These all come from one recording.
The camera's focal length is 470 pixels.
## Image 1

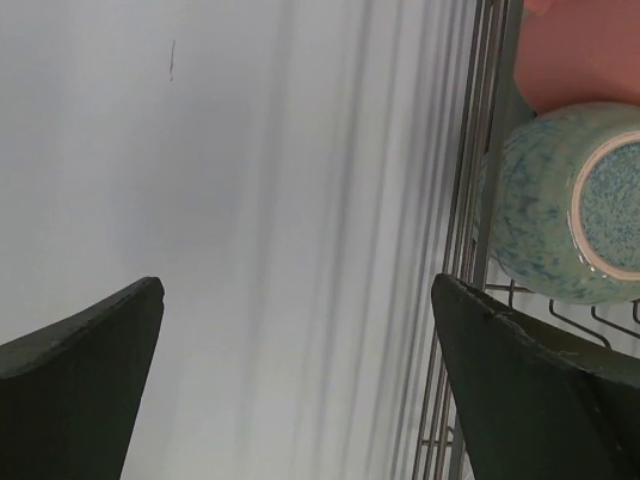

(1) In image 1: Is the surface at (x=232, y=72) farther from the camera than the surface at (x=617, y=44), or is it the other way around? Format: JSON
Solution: {"estimate": "surface at (x=232, y=72)"}
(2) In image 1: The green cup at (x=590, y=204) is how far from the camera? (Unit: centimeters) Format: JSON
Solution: {"estimate_cm": 22.0}
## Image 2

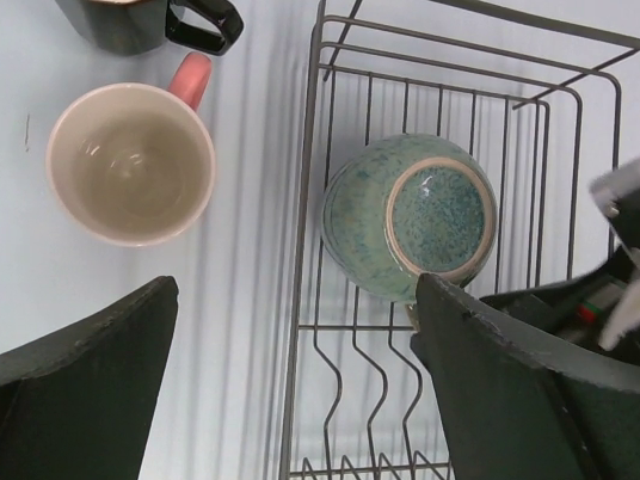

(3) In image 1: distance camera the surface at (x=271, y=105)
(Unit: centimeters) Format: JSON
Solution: {"estimate_cm": 29.7}
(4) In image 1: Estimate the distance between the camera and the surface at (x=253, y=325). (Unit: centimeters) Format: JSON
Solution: {"estimate_cm": 30.9}
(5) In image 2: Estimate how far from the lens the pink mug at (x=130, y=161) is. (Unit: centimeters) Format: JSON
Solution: {"estimate_cm": 31.3}
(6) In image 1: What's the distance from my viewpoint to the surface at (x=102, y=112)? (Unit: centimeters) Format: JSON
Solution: {"estimate_cm": 28.3}
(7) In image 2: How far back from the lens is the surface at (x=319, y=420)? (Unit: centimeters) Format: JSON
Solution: {"estimate_cm": 36.5}
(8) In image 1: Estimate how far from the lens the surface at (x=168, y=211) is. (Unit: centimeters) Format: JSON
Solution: {"estimate_cm": 29.4}
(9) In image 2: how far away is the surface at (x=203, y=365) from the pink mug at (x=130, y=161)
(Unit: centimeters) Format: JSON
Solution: {"estimate_cm": 15.4}
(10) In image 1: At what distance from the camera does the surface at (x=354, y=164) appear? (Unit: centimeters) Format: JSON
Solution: {"estimate_cm": 30.8}
